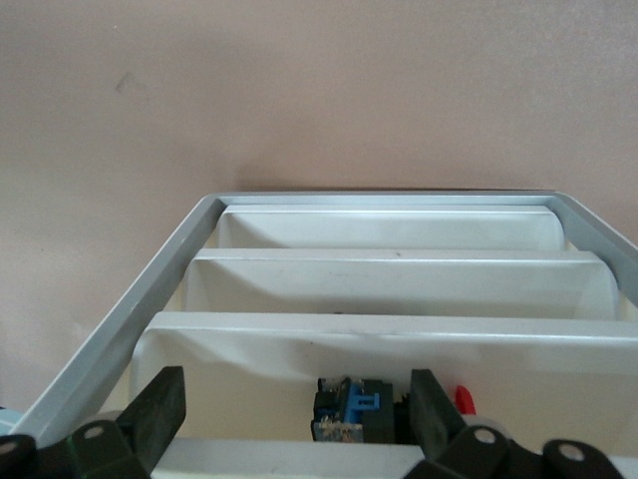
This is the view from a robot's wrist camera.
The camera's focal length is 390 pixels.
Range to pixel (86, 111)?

~0.307 metres

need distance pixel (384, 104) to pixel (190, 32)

~0.146 metres

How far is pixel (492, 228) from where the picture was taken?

~0.292 metres

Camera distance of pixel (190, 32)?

~0.270 metres

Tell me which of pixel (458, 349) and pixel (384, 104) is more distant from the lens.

pixel (384, 104)

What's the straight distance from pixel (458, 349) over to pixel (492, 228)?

~0.144 metres

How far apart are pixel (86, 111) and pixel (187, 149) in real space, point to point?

~0.086 metres

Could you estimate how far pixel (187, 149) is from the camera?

~0.313 metres

